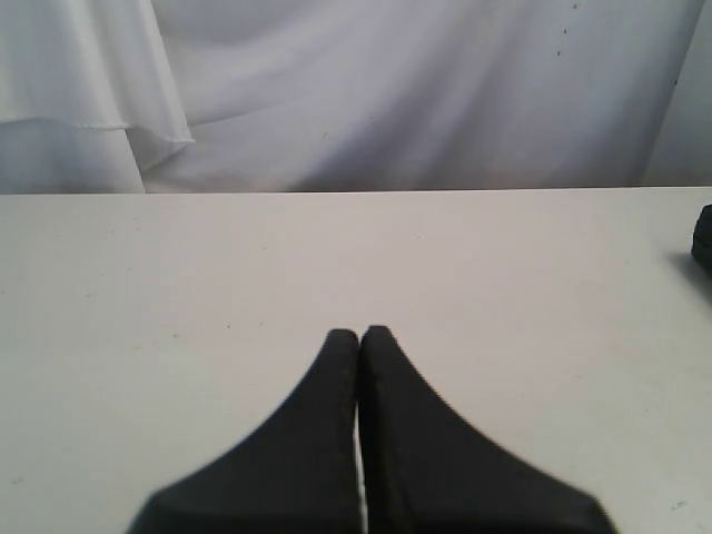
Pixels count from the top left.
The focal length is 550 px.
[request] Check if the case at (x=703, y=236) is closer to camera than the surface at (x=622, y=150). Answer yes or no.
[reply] Yes
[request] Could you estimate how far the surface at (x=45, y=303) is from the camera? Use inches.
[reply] Approximately 19.2 inches
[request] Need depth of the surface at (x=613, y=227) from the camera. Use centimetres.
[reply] Approximately 58.6 centimetres
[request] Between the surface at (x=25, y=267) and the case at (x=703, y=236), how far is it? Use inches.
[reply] Approximately 24.7 inches
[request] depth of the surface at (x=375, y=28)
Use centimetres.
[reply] Approximately 76.1 centimetres
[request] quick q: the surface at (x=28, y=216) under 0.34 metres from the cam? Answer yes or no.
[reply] No
